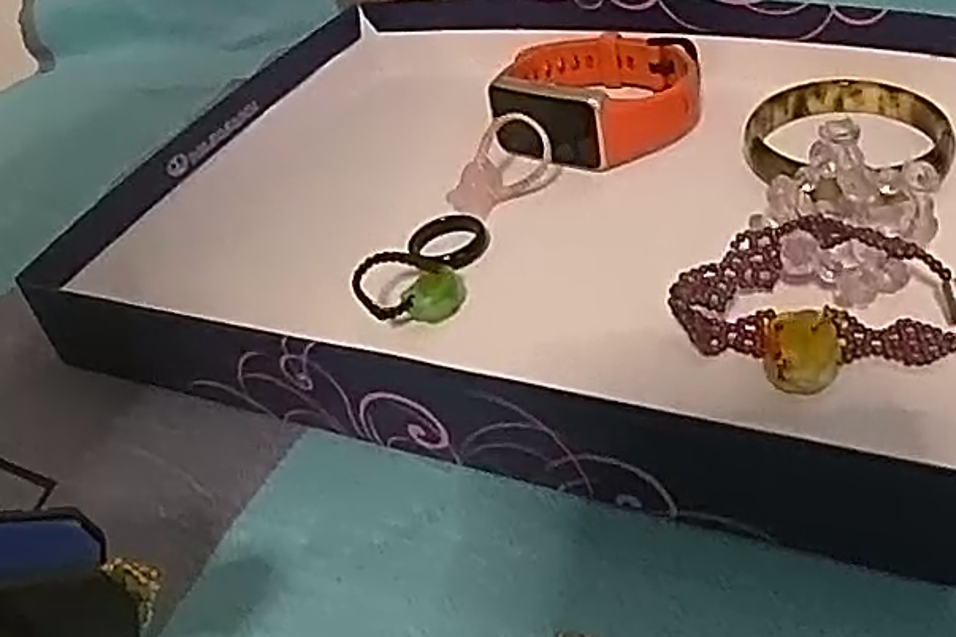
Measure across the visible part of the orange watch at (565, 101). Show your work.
Real span ≈ 6.4 cm
Endpoints: (489, 101), (699, 101)
Span in pixels = 699 - 489 = 210 px
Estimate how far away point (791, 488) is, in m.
0.17
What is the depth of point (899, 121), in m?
0.28
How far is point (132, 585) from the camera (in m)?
0.15
